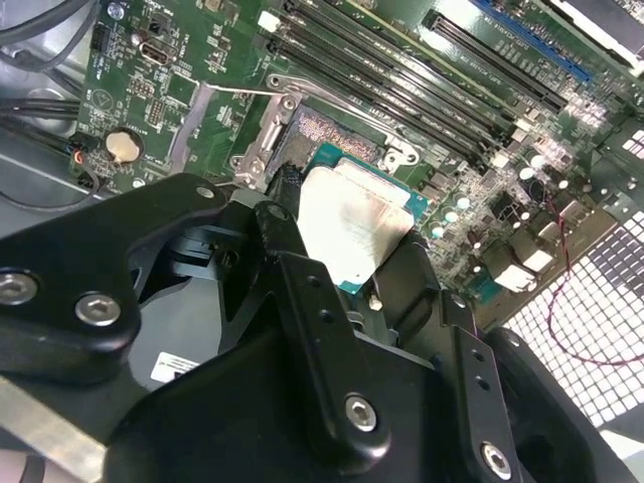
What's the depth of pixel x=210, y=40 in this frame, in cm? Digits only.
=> 21.3
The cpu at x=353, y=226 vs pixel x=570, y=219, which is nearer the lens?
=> cpu at x=353, y=226
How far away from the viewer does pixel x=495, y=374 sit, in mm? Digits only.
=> 90
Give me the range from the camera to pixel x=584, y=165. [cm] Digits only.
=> 24.8
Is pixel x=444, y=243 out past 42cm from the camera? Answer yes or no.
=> No
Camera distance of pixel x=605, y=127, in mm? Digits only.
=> 234
